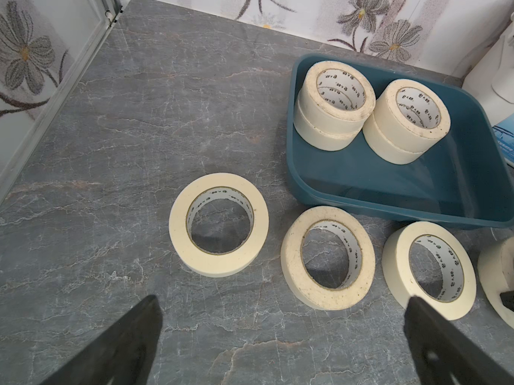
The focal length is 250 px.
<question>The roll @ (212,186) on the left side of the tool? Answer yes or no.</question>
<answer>Yes</answer>
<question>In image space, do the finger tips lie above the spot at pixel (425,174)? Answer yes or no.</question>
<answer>No</answer>
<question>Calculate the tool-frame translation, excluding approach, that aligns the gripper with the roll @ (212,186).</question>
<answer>Left: 8.5 cm / down: 7.5 cm</answer>
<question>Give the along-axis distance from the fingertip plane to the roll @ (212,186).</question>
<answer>21.0 cm</answer>
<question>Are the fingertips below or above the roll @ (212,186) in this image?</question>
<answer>Below</answer>
